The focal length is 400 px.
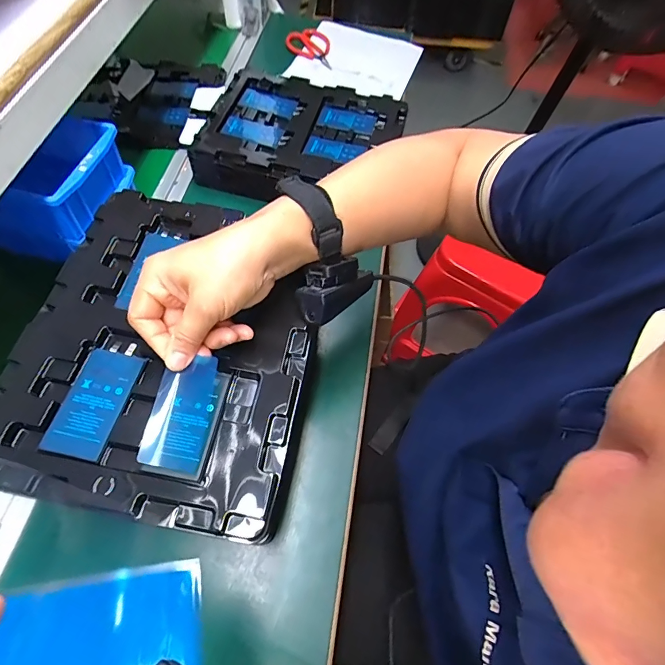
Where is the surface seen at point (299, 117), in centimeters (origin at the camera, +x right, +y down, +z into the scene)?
(-5.1, -32.1, 60.7)

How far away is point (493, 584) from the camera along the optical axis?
253 millimetres

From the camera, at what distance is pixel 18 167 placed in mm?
334

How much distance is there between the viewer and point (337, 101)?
0.631 meters

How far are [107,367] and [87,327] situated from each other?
0.134ft

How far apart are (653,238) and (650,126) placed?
0.088m

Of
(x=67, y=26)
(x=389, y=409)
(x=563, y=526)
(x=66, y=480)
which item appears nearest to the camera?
(x=563, y=526)

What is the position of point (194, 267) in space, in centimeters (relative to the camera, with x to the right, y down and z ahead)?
(-9.3, -4.3, 26.6)

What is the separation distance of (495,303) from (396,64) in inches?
21.66

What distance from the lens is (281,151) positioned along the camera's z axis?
1.846 ft

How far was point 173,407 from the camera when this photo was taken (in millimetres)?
293

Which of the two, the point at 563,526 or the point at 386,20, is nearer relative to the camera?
the point at 563,526

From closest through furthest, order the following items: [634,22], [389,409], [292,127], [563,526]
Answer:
[563,526], [389,409], [292,127], [634,22]

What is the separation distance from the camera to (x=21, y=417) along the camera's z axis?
10.73 inches

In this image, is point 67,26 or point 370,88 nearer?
point 67,26

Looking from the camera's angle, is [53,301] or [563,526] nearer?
[563,526]

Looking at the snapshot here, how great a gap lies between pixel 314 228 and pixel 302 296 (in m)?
0.053

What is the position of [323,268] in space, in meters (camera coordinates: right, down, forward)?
(-0.008, -0.050, 0.316)

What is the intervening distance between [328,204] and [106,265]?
0.676 ft

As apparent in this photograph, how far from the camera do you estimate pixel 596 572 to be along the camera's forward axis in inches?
2.62

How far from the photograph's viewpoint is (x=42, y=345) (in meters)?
0.301

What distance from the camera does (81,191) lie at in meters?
0.431
